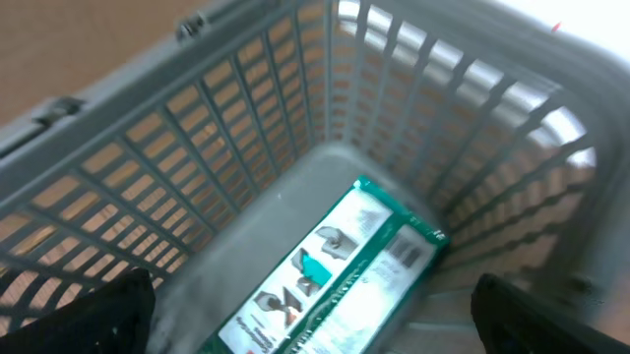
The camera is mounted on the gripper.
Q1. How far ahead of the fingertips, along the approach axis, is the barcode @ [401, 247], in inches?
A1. Approximately 9.5 inches

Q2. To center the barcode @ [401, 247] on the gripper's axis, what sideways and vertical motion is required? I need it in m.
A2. Right by 0.102 meters / down by 0.174 meters

